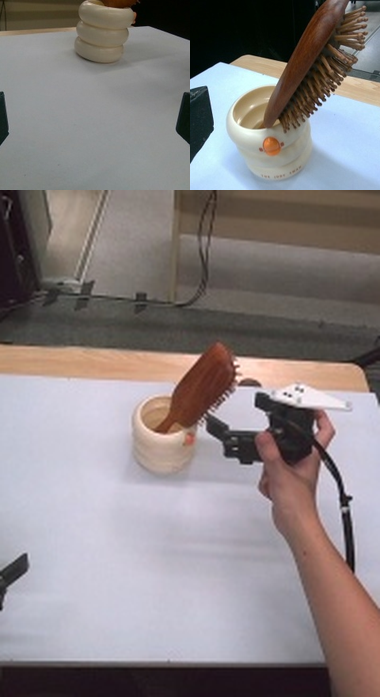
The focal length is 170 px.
Not the pixel distance, the real one: how far is the cup located at <103, 33> from the spot at pixel <140, 181>? -> about 0.240 m
Camera-to-cup located at <103, 33> range? -> about 0.308 m
how far apart the spot at pixel <59, 14> and the spot at pixel <14, 47> -> about 1.436 m
What's the camera's distance to the spot at pixel <136, 138>? -> about 0.202 m
